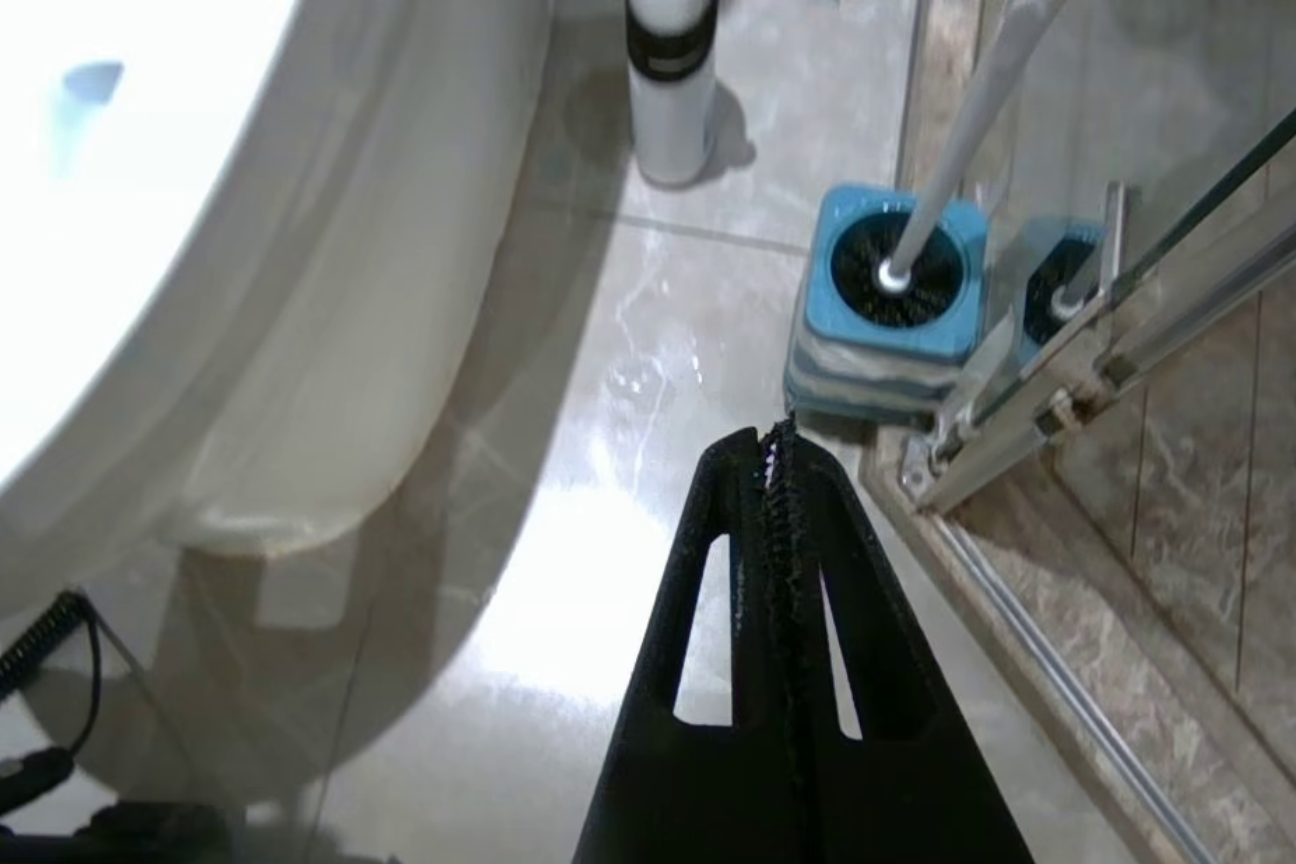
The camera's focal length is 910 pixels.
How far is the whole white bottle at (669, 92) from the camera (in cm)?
61.0
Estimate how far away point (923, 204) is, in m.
0.450
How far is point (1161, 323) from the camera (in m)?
0.312
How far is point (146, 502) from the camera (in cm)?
35.3
